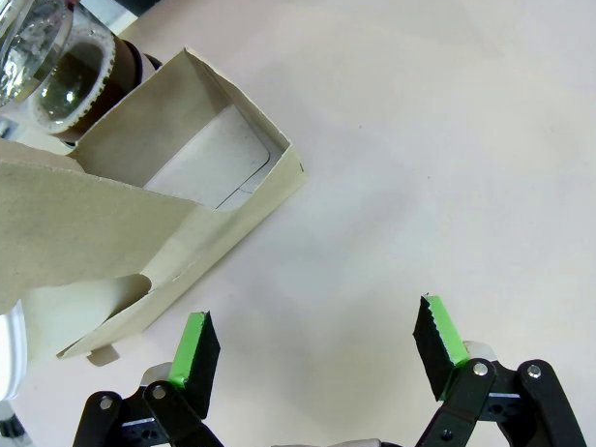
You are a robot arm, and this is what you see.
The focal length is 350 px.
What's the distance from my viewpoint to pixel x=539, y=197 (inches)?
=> About 8.5 in
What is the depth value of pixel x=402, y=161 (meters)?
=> About 0.232 m
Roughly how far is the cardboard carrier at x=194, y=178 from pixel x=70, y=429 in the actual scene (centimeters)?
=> About 28.6 cm
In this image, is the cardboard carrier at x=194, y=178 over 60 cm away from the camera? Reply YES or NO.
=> NO
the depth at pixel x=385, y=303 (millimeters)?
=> About 227 mm
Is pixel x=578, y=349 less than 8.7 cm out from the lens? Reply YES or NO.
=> NO
